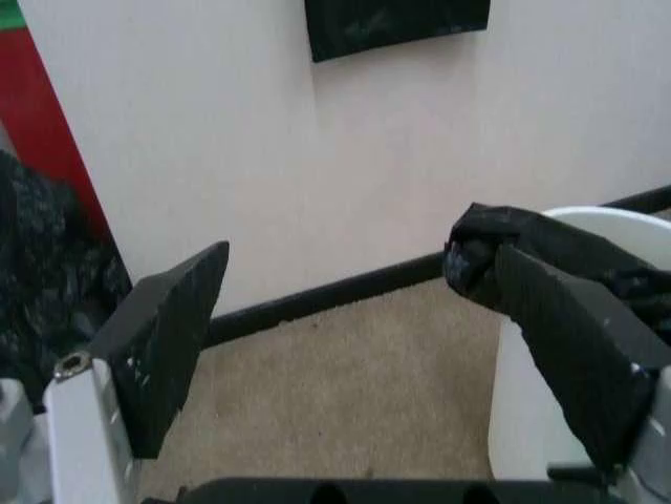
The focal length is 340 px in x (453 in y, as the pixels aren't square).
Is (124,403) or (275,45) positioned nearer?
(124,403)

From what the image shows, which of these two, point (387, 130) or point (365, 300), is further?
point (365, 300)

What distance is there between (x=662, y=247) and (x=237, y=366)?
2.307ft

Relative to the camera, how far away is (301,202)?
0.668 m

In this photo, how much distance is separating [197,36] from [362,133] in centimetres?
30.2

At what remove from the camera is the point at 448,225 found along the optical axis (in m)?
0.773

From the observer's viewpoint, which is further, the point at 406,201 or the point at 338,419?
the point at 406,201

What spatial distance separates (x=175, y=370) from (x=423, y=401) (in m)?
0.588

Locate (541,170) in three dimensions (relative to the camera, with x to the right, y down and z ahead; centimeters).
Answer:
(47.9, -15.0, 76.8)

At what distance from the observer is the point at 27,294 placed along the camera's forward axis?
1.733 ft

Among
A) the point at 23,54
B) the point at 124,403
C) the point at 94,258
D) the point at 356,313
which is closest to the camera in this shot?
the point at 124,403

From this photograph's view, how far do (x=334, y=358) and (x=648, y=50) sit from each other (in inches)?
31.64

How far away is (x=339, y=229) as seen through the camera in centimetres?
71.5

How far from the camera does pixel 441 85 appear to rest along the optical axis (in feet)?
2.074

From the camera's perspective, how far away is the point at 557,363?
0.309 feet

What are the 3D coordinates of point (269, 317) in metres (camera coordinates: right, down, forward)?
(-0.142, 0.101, 0.761)

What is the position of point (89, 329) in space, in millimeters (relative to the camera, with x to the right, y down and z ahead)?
(-418, 92, 574)

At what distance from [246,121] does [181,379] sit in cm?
53.4

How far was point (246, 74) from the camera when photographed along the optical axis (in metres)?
0.546

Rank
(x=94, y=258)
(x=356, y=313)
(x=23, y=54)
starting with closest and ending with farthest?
(x=23, y=54), (x=94, y=258), (x=356, y=313)

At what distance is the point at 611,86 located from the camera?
70.6 cm

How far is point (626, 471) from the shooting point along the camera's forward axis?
7.5cm

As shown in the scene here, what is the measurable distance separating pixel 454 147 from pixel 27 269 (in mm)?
783
